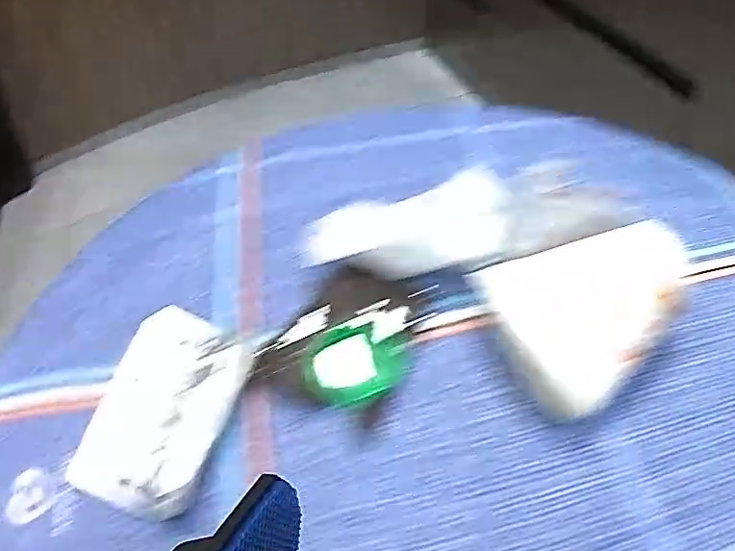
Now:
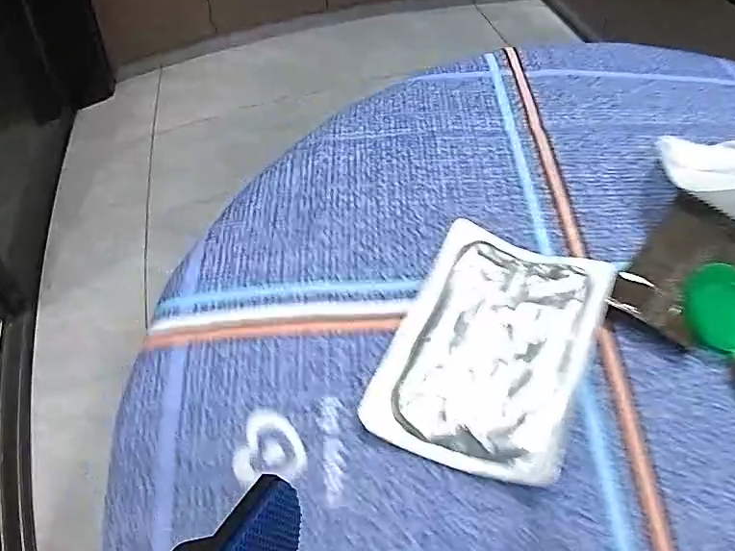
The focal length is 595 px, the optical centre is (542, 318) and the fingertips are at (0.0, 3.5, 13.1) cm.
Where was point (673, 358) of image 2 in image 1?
[312, 410]
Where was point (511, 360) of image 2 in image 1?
[161, 425]
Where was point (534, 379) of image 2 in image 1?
[177, 438]
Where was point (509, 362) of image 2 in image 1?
[160, 426]
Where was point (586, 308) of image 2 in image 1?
[228, 375]
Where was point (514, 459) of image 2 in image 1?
[161, 504]
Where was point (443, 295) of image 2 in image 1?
[132, 375]
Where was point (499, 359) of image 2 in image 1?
[155, 425]
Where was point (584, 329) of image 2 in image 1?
[224, 393]
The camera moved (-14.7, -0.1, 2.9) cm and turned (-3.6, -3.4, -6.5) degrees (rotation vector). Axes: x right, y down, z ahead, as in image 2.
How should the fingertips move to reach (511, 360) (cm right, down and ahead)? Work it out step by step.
Match in image 1: (161, 425)
Lens distortion: too large to triangulate
Depth by eye: about 20.9 cm
Right of the camera = (x - centre x) * depth / focal length = (511 - 542) * 20.9 / 595 = -1.1 cm
Down from the camera = (y - centre y) * depth / focal length = (360 - 318) * 20.9 / 595 = 1.5 cm
Offset = (right, down, depth) - fingertips = (-1.1, 1.5, 20.9) - (0.0, 3.5, 13.1) = (-1.1, -2.0, 7.8) cm
Is that point where the fingertips would close? no
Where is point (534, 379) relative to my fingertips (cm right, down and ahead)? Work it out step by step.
Match in image 1: (177, 438)
Lens distortion: too large to triangulate
Depth by eye: about 20.6 cm
Right of the camera = (x - centre x) * depth / focal length = (534 - 542) * 20.6 / 595 = -0.3 cm
Down from the camera = (y - centre y) * depth / focal length = (379 - 318) * 20.6 / 595 = 2.1 cm
Offset = (right, down, depth) - fingertips = (-0.3, 2.1, 20.6) - (0.0, 3.5, 13.1) = (-0.3, -1.4, 7.5) cm
Is that point where the fingertips would close? no
